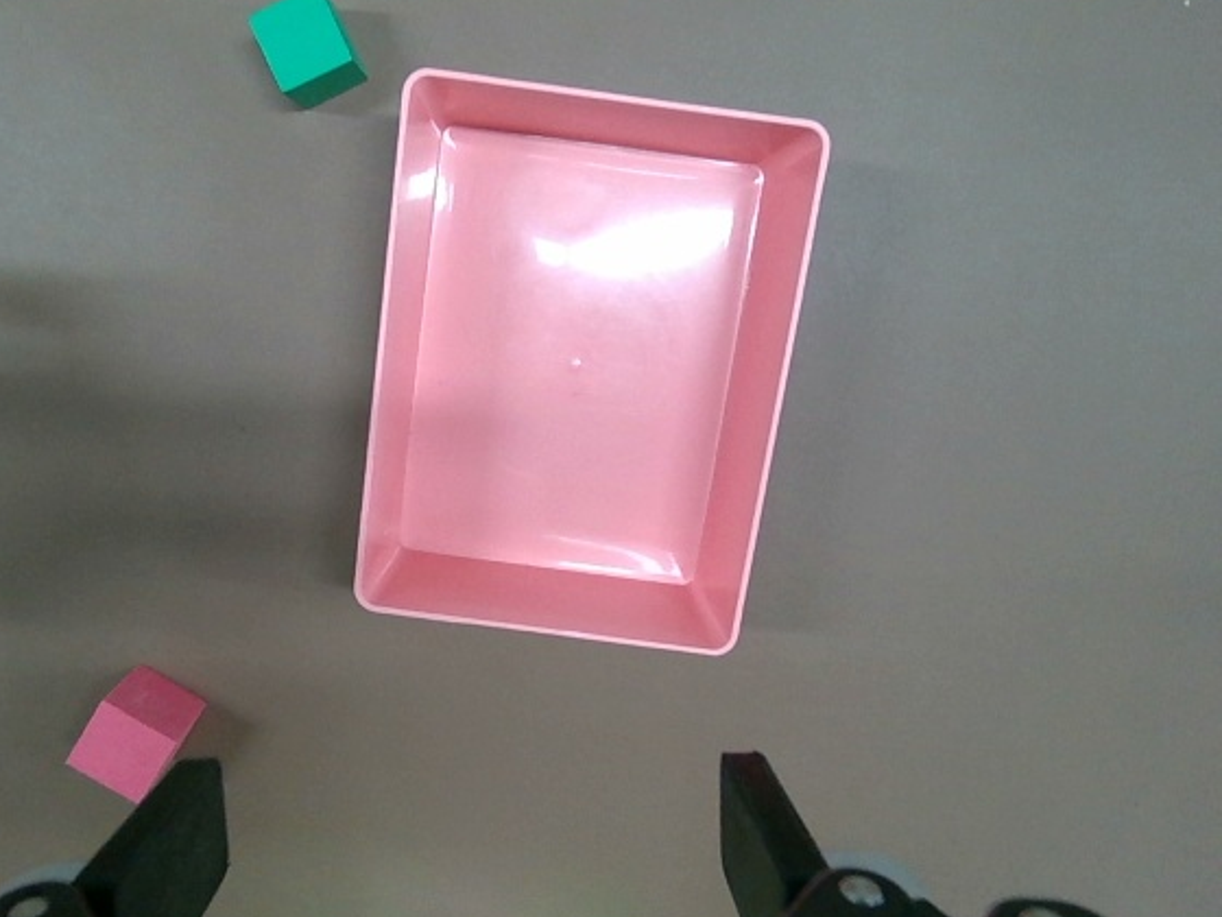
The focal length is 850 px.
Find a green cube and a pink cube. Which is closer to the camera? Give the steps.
Green cube: pixel (297, 31), depth ≈ 51.0 cm
Pink cube: pixel (142, 723), depth ≈ 59.8 cm
Compare the depths: 51.0 < 59.8
Closer: green cube
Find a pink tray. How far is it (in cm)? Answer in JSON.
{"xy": [598, 254], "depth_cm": 58.0}
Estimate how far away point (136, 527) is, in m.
0.627
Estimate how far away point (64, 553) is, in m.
0.633
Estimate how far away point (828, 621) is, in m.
0.631
